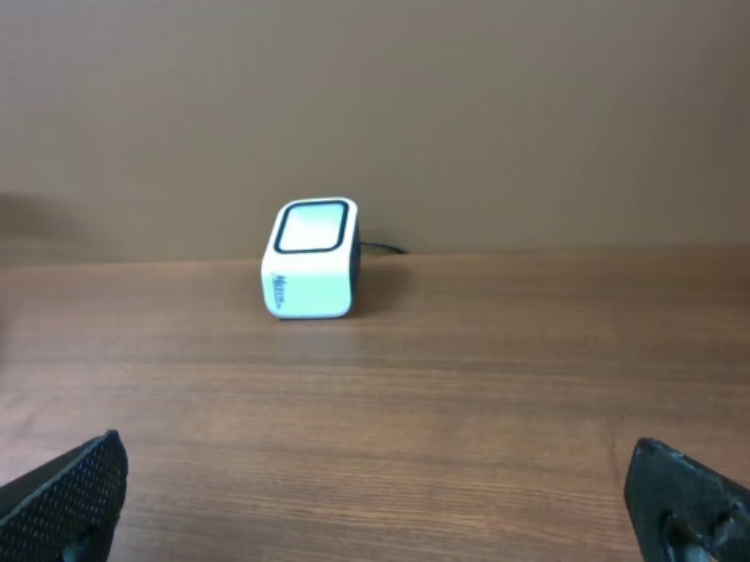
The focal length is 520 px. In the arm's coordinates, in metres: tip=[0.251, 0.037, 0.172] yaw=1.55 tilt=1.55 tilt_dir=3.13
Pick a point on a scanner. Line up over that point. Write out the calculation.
Scanner: pixel (310, 256)
Spot straight below the gripper: below the picture
Error right in the picture ≈ -0.083 m
Error up in the picture ≈ 0.394 m
Picture right, in the arm's axes = (cos(yaw), sin(yaw)) = (cos(1.55), sin(1.55)) = (0.021, 1.000)
Picture up, in the arm's axes = (-sin(yaw), cos(yaw)) = (-1.000, 0.021)
Move = error right * picture right + error up * picture up = -0.083 * (0.021, 1.000) + 0.394 * (-1.000, 0.021) = (-0.396, -0.075) m
Target = tip + move = (0.251, 0.037) + (-0.396, -0.075) = (-0.145, -0.038) m
Distance to move = sqrt((-0.396)^2 + (-0.075)^2) = 0.403 m
Lined up before moving (within 0.02 m)? 0.403 >= 0.02, so no
